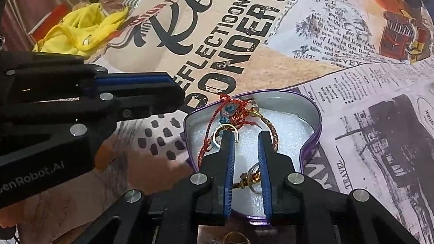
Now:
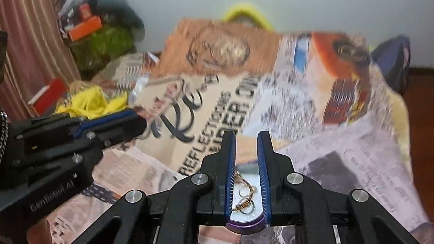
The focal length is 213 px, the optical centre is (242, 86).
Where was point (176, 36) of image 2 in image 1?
out of view
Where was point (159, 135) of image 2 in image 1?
[142, 43]
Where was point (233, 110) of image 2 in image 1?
[255, 13]
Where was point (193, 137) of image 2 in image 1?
[190, 47]
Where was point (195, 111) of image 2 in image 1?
[200, 13]
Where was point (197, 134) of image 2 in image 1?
[198, 42]
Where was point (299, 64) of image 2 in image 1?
out of view
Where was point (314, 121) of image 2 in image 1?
[369, 48]
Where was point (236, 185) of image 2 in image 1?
[248, 130]
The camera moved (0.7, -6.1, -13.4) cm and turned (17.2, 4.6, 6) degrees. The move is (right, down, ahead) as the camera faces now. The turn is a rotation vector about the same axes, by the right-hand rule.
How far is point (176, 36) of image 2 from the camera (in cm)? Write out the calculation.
Match in image 1: out of view, so can't triangulate
Depth by eye ≈ 76.3 cm
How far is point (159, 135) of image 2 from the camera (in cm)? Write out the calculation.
Match in image 1: (142, 43)
Lens distortion: too large to triangulate
Depth by eye ≈ 38.1 cm
